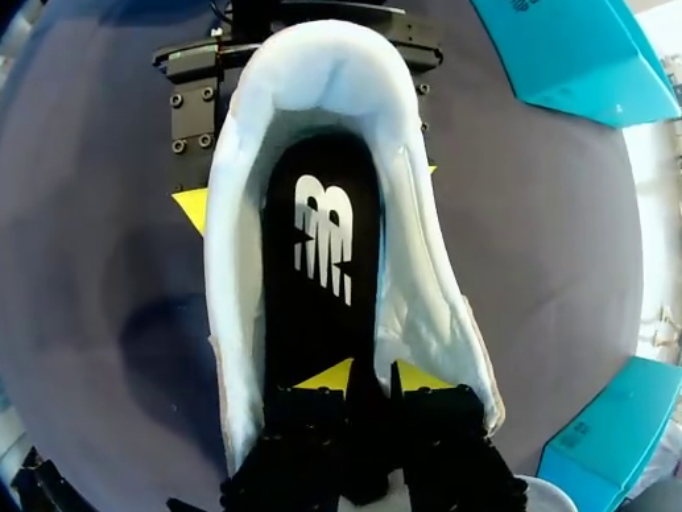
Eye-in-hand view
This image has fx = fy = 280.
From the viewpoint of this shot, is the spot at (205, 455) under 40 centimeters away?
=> yes
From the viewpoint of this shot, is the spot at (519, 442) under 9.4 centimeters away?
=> no
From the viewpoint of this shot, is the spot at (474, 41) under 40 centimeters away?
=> yes
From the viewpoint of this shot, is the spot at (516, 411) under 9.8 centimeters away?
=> no
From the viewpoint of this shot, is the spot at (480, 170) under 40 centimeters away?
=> yes
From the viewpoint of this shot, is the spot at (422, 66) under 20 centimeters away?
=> yes
